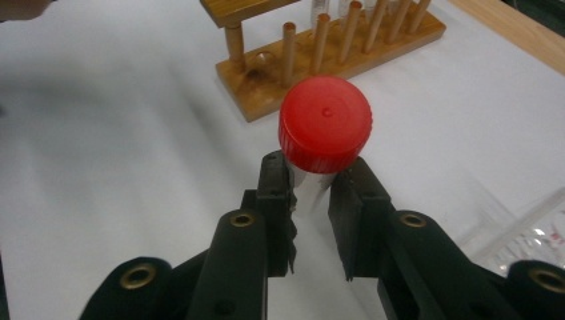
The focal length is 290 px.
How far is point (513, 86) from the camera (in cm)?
28.4
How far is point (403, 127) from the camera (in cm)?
25.7
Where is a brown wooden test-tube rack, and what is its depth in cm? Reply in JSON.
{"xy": [341, 50], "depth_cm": 26.0}
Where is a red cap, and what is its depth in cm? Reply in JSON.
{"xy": [327, 119], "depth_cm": 5.5}
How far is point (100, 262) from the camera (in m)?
0.195
